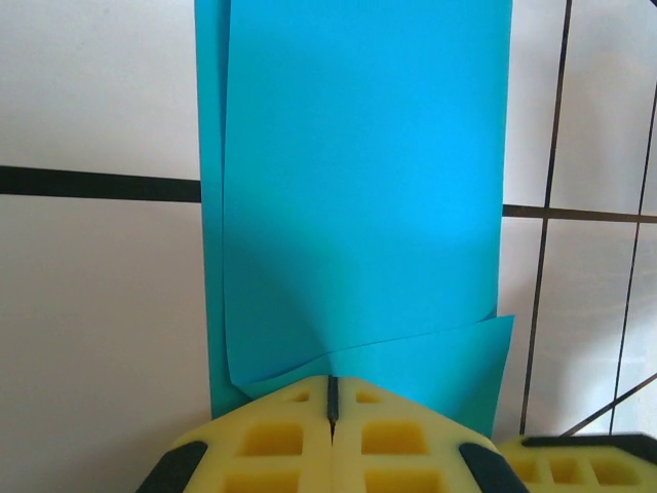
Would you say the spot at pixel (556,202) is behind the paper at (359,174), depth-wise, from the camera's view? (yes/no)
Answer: Yes
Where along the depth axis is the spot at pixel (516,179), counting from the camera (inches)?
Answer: Approx. 5.3 inches
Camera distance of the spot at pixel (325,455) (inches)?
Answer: Approx. 2.4 inches
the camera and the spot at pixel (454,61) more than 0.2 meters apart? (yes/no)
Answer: No
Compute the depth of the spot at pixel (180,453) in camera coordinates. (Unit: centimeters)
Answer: Approx. 6.2 centimeters
